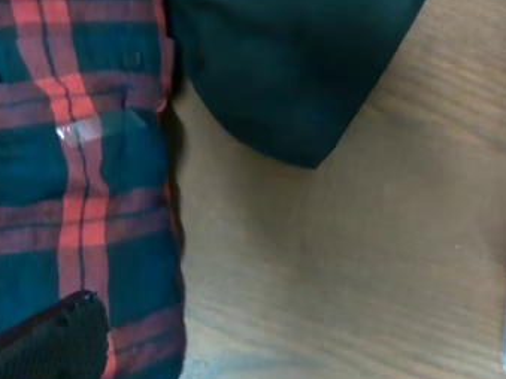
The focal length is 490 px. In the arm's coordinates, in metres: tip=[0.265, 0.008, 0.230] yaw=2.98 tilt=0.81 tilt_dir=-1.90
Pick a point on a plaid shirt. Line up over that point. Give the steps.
Plaid shirt: at (11, 51)
Spot straight below the gripper: (261, 312)
Gap right in the picture: about -0.151 m
Gap up in the picture: about 0.136 m
Picture right, in the arm's axes = (cos(yaw), sin(yaw)) = (cos(2.98), sin(2.98)) = (-0.987, 0.161)
Picture up, in the arm's axes = (-sin(yaw), cos(yaw)) = (-0.161, -0.987)
Move = gap right * picture right + gap up * picture up = -0.151 * (-0.987, 0.161) + 0.136 * (-0.161, -0.987) = (0.127, -0.159) m
Target = tip + move = (0.265, 0.008) + (0.127, -0.159) = (0.392, -0.151) m
Distance to move = sqrt(0.127^2 + (-0.159)^2) = 0.203 m
Lined up to begin with (within 0.02 m)? 0.203 >= 0.02, so no
